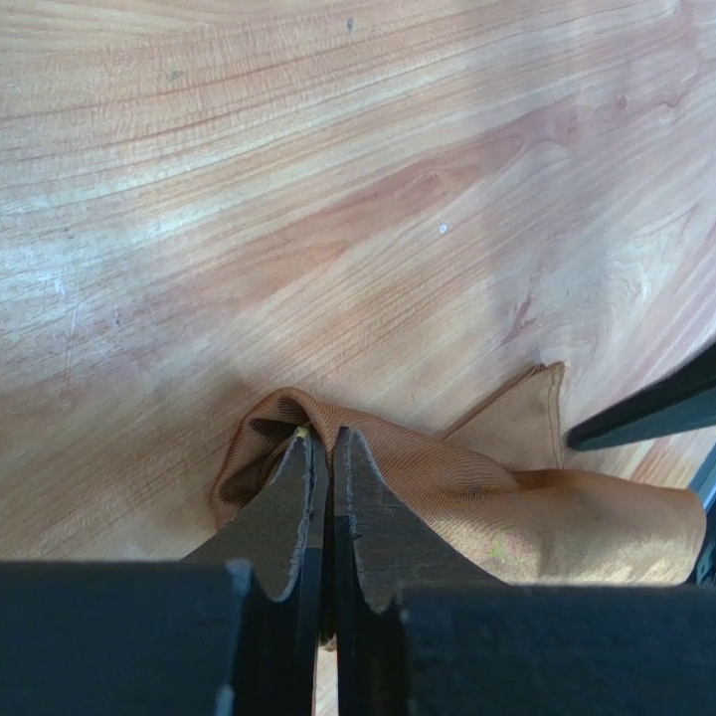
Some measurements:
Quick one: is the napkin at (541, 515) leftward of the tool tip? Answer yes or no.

no

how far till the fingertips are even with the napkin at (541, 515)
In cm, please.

It's 1.7 centimetres.

